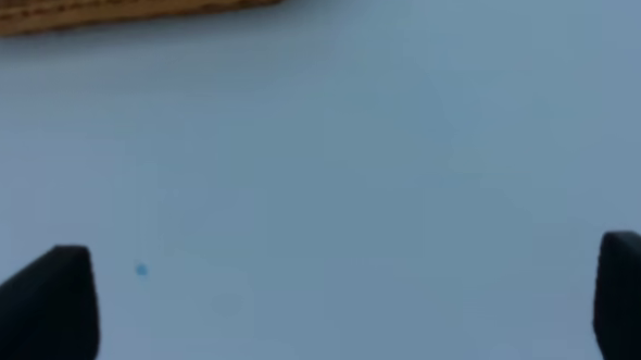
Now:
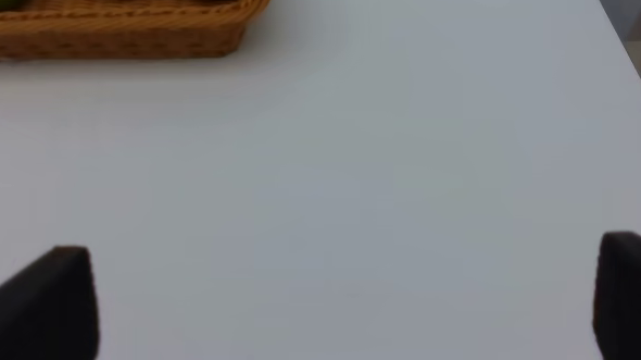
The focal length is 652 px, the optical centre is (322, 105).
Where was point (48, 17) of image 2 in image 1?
[86, 5]
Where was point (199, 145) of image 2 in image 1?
[268, 121]
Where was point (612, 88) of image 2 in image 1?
out of view
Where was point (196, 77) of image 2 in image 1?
[252, 33]
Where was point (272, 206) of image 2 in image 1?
[352, 192]
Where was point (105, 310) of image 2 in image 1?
[206, 319]
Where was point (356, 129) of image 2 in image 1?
[434, 89]
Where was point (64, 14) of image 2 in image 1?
[103, 0]
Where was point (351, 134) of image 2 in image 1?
[429, 95]
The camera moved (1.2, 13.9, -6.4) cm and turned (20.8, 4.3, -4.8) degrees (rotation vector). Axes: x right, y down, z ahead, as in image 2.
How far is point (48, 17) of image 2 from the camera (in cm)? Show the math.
In image 1: (86, 5)
Lens distortion: small
Without the rotation = (86, 5) rotated by (-20.8, -4.3, 4.8) degrees = (27, 222)
Parallax in y = 222 - 17 = 205 px
Pixels from centre = 222 - 105 = 117 px
Depth = (focal length * move down - pixels from centre * move ahead) / parallax = (652 * 13.9 - 117 * (-6.4)) / 205 = (9062.8 - (-748.8)) / 205 = 9811.6 / 205 = 47.9 cm
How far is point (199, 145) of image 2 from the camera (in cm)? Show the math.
In image 1: (268, 121)
Lens distortion: small
Without the rotation = (268, 121) rotated by (-20.8, -4.3, 4.8) degrees = (200, 365)
Parallax in y = 365 - 145 = 220 px
Pixels from centre = 365 - 105 = 260 px
Depth = (focal length * move down - pixels from centre * move ahead) / parallax = (652 * 13.9 - 260 * (-6.4)) / 220 = (9062.8 - (-1664)) / 220 = 10726.8 / 220 = 48.8 cm
